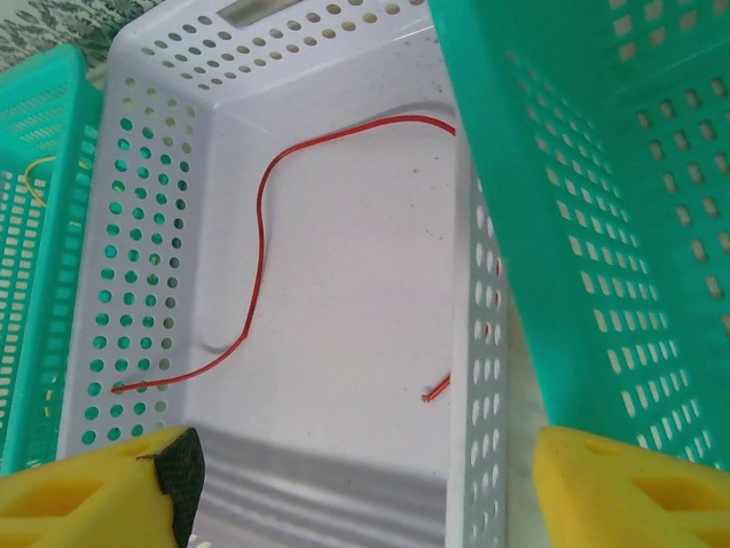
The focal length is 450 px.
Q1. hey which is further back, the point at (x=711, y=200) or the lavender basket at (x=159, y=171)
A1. The lavender basket at (x=159, y=171)

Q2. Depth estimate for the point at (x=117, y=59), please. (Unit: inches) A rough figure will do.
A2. 12 inches

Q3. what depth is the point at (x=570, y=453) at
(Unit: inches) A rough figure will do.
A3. 3 inches

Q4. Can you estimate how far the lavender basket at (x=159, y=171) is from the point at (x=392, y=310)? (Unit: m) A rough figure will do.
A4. 0.20 metres

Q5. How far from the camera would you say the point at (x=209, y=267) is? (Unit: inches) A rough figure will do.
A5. 13 inches

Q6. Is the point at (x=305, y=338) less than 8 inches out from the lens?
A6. No

